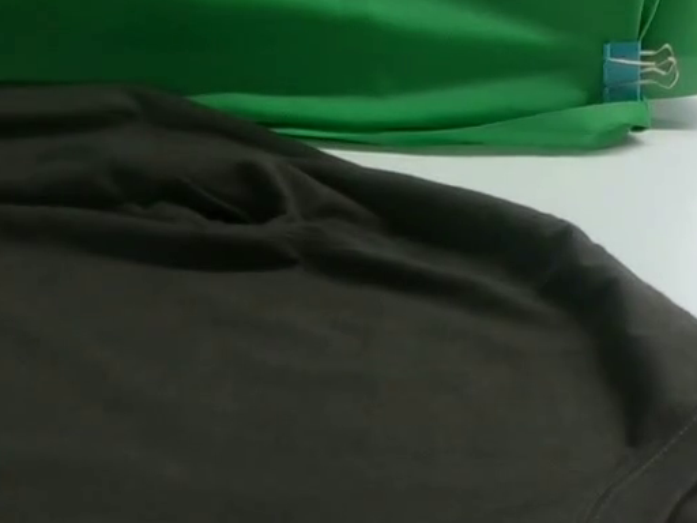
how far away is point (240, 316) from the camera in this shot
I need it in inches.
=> Roughly 19.6 inches from the viewpoint.
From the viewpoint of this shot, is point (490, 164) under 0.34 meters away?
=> nope
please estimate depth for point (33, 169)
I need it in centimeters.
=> About 58.2 centimeters from the camera.
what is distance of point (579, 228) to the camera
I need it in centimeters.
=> Looks like 56.9 centimeters.
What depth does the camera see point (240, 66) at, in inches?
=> Its depth is about 26.7 inches.
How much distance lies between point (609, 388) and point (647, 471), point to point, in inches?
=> Roughly 2.1 inches in a straight line.
